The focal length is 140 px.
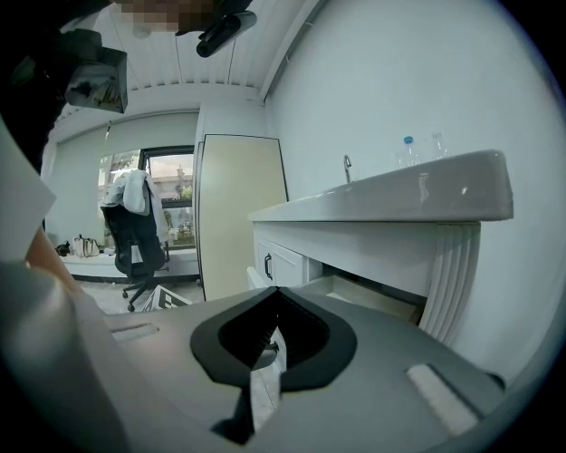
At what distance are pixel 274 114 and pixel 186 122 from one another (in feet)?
4.91

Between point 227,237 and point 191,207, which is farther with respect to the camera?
point 191,207

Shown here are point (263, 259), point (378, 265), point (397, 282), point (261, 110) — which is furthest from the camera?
point (261, 110)

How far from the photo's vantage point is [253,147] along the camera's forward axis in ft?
5.00

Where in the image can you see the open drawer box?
(374,298)

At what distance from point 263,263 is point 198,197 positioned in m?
1.04

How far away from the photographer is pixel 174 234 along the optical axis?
6.113 ft

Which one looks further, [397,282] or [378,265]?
[378,265]

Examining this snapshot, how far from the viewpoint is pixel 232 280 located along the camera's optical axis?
4.195ft

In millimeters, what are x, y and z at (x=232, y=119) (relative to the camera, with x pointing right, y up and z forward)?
(-776, 1638, 1692)

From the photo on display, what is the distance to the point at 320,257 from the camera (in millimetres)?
311

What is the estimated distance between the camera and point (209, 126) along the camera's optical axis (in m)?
1.58

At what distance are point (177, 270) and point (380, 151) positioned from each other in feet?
7.61

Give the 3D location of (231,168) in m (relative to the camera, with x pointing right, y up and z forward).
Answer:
(-0.579, 0.654, 1.406)

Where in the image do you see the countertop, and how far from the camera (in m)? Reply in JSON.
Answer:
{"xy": [401, 197], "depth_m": 0.103}

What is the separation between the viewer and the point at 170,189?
1.78 m

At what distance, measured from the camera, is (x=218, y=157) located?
1.37 metres

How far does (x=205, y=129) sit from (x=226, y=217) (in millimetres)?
1453

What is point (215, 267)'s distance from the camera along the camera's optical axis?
1240 mm
